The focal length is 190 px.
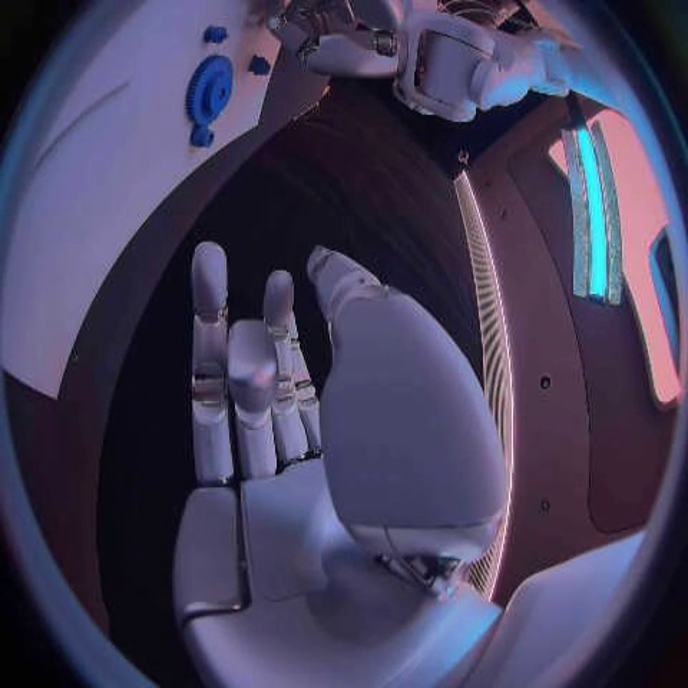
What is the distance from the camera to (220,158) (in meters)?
0.20

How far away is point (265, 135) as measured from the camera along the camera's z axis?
0.30 metres

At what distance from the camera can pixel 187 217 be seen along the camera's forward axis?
0.648 feet

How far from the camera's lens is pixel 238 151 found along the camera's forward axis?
0.24m

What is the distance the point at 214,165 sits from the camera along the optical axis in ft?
0.65
